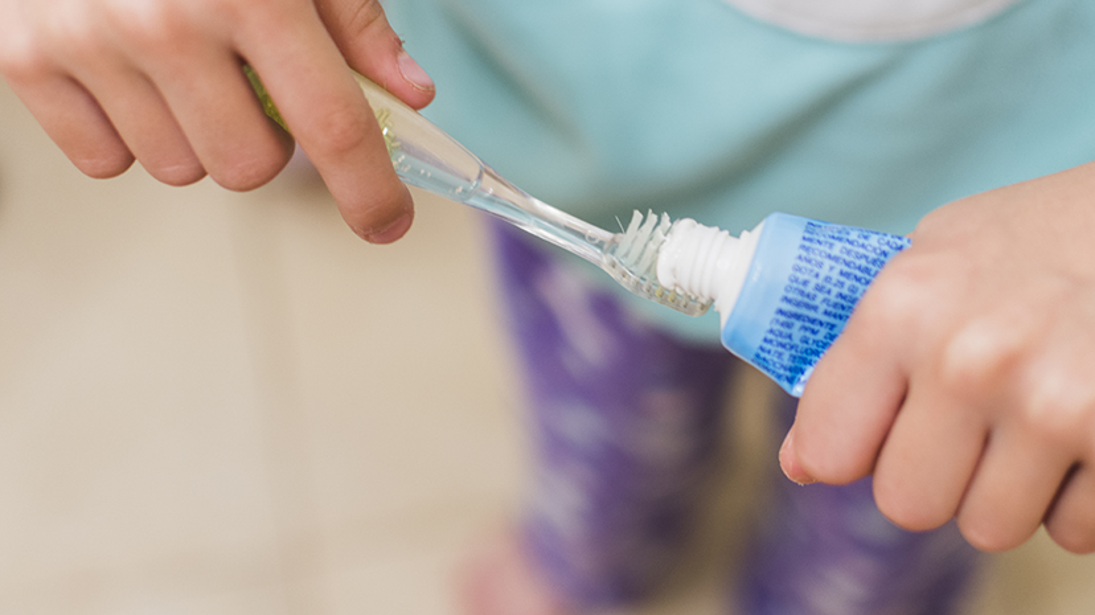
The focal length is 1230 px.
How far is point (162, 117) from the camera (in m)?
0.212
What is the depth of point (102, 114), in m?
0.216
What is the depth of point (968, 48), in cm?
26.0
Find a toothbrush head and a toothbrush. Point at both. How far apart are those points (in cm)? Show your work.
Toothbrush head: at (644, 263), depth ≈ 24.0 cm
Toothbrush: at (512, 203), depth ≈ 25.4 cm
Difference in the image plane ≈ 3.0 cm
Depth difference = 25.4 - 24.0 = 1.4 cm
Total distance = sqrt(difference in the image plane^2 + depth difference^2) = sqrt(3.0^2 + 1.4^2) = 3.3 cm
